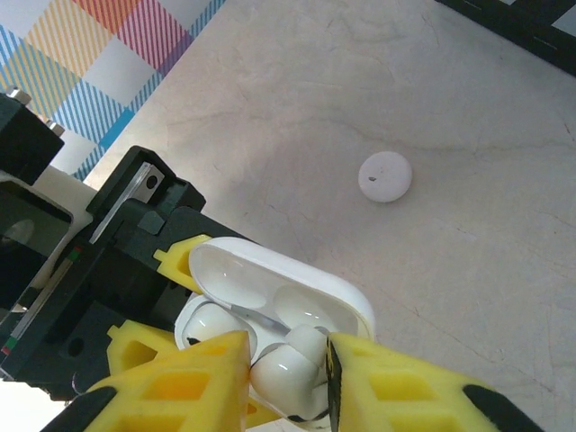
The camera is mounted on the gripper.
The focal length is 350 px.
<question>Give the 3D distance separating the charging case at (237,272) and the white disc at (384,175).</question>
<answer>approximately 25.3 cm</answer>
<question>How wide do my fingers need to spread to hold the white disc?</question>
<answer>approximately 4.8 cm</answer>
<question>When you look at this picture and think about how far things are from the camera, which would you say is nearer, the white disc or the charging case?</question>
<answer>the charging case</answer>
